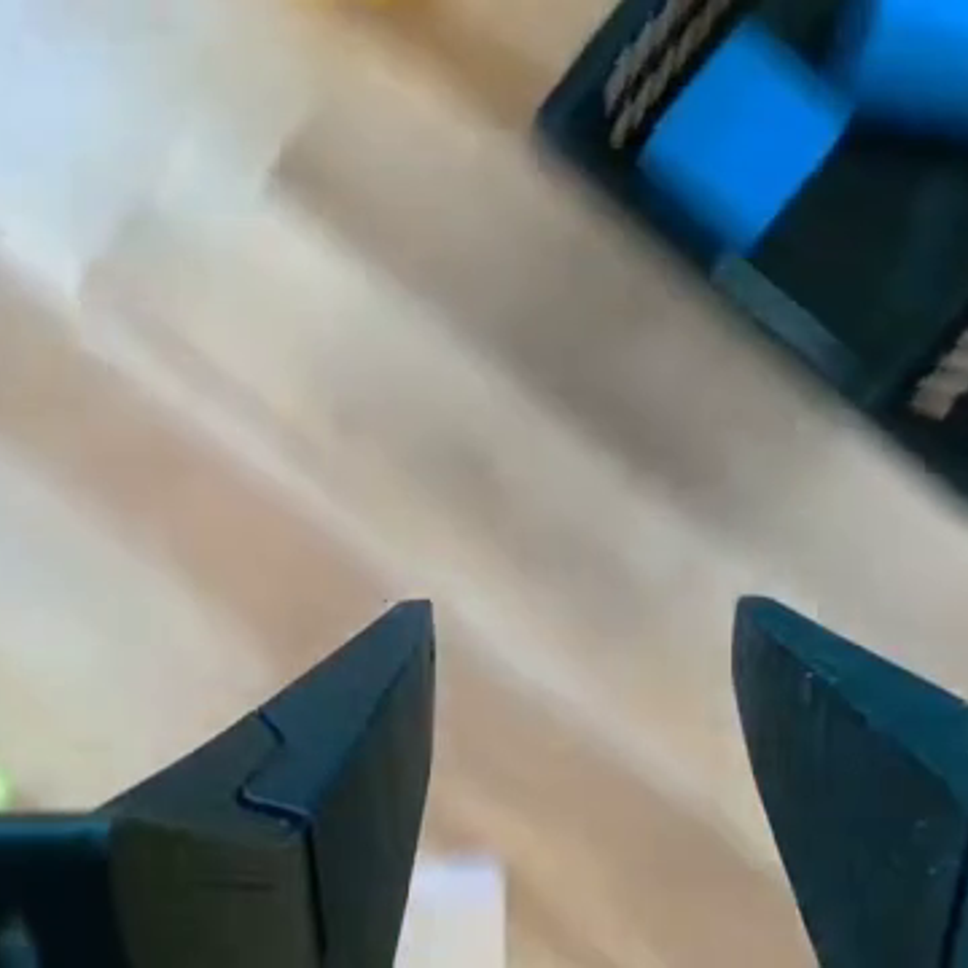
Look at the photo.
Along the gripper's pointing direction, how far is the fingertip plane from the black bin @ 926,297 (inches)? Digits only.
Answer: 4.5
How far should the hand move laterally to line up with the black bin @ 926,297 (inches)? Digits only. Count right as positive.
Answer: 3.5
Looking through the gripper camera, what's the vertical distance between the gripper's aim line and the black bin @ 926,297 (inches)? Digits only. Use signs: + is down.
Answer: -1.0
